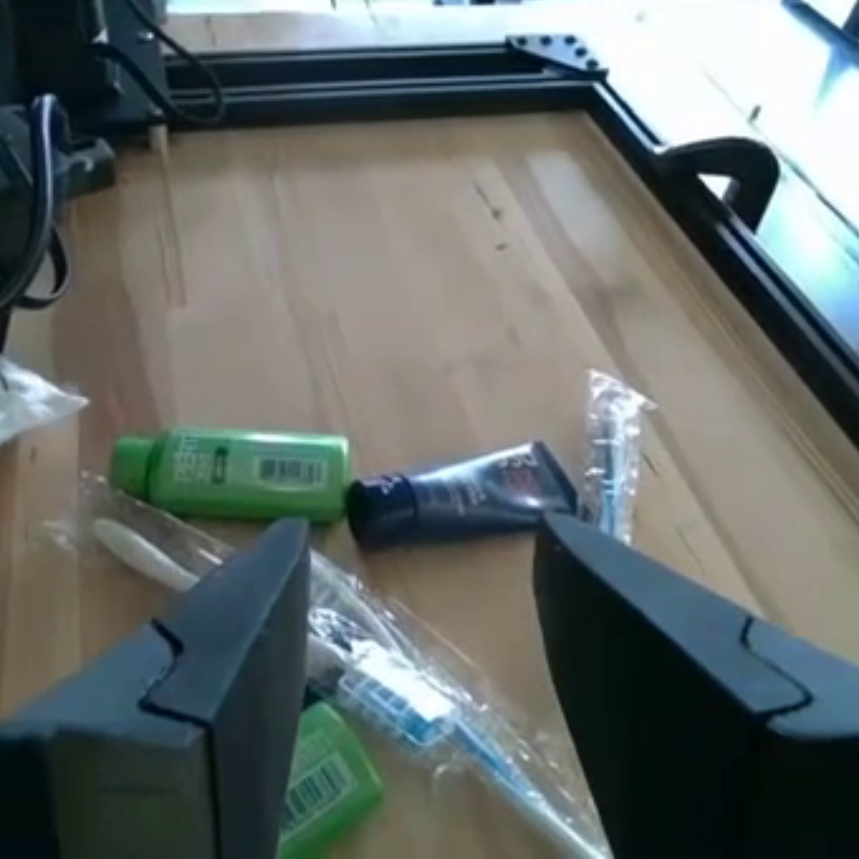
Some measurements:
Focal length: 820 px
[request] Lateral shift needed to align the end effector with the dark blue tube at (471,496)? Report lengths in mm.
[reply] right: 35
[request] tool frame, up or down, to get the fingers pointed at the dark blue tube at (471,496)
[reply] down
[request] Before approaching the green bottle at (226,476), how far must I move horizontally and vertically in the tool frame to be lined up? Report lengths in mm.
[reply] left: 64 and down: 87
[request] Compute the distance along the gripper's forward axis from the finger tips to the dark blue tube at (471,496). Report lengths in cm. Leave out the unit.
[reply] 20.4
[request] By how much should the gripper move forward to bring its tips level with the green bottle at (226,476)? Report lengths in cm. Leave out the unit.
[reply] 20.0
